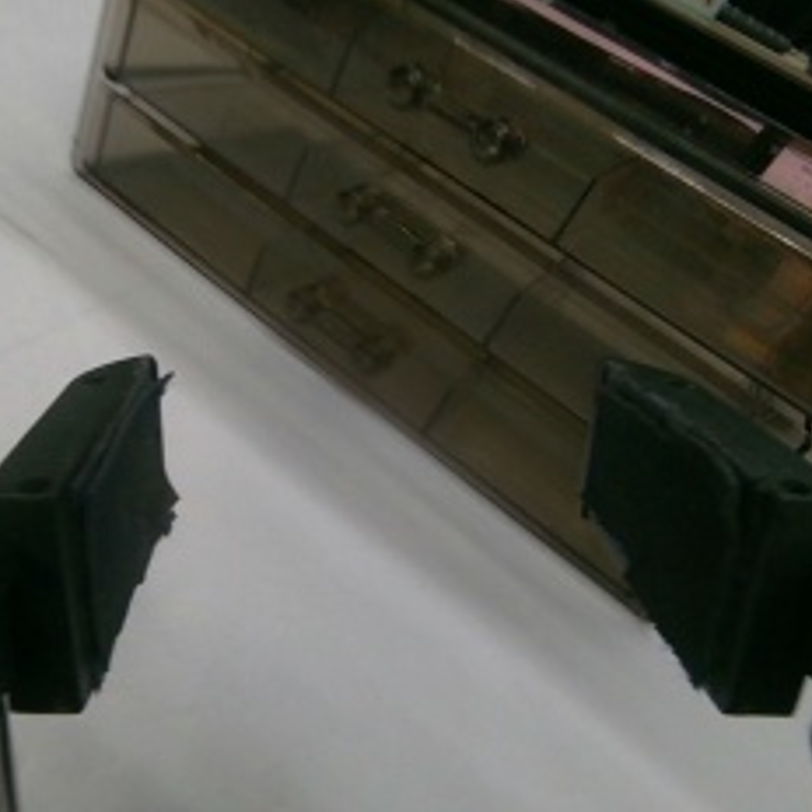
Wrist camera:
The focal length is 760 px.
How long is the drawer at [355, 327], measured along its longest visible side? -> Approx. 6.9 cm
How far off is the drawer at [355, 327] from whoever took this picture? -> Approx. 22.6 cm
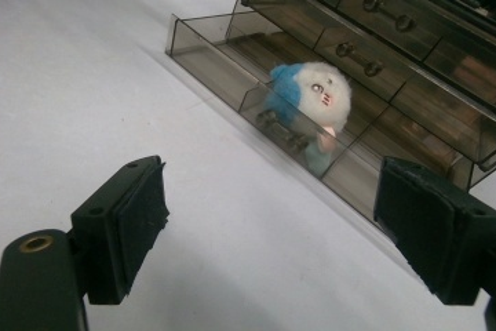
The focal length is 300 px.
How far off is the small metal bar handle at [374, 65] from whoever took this picture? -> Approx. 21.4 cm
